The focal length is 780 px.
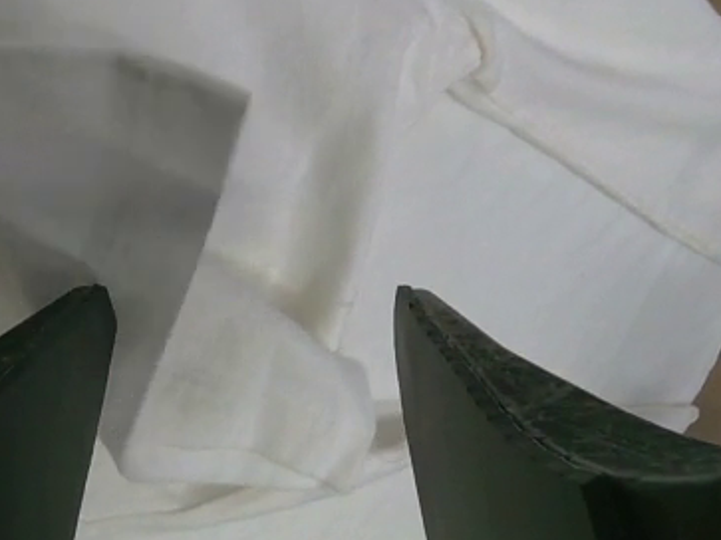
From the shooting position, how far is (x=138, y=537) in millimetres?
234

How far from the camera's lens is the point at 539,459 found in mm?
71

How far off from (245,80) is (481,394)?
114 mm

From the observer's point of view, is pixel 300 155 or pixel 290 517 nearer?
pixel 300 155

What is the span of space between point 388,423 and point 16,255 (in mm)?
176

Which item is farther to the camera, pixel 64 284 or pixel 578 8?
pixel 578 8

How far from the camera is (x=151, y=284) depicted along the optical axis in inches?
7.17

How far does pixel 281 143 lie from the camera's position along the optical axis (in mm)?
198

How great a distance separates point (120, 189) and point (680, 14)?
0.794 ft

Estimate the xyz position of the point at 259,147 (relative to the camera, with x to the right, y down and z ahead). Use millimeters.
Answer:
(-26, -31, 194)

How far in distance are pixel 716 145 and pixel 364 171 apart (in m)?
0.248

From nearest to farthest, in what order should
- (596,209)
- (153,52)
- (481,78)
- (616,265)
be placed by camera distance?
(153,52), (481,78), (596,209), (616,265)

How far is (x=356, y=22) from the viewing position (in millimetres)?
194

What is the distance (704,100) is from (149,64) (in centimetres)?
27.9

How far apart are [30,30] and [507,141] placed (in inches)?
6.89

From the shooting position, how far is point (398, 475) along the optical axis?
1.071ft

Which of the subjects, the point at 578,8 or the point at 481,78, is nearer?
the point at 481,78

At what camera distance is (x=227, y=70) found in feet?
0.580

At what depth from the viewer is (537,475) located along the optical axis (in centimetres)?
6.9

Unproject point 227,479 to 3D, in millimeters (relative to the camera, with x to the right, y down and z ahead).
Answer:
(-37, 57, 215)

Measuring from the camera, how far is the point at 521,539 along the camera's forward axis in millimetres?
75

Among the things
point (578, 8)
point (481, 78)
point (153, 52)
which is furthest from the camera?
point (578, 8)

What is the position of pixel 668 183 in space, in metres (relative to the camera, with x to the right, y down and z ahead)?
(0.142, -0.041, 0.373)
